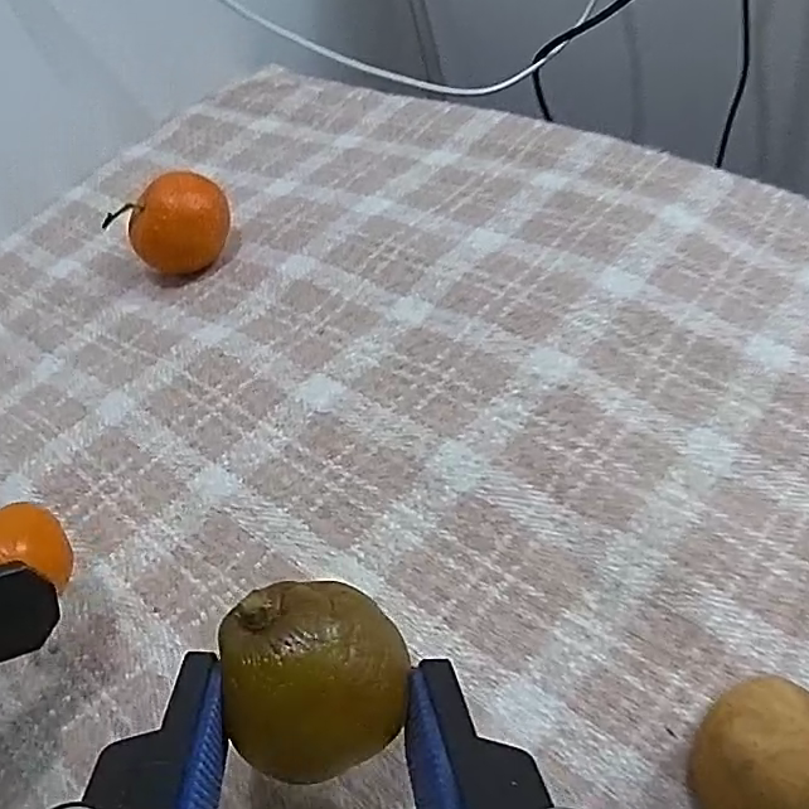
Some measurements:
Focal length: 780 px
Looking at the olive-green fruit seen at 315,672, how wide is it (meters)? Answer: I'd say 0.028m.
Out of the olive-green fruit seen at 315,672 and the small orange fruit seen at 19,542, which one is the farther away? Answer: The small orange fruit, by depth.
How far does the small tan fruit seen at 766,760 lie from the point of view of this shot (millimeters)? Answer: Maybe 102mm.
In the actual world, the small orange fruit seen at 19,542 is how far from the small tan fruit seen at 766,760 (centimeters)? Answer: Close to 15.0cm.
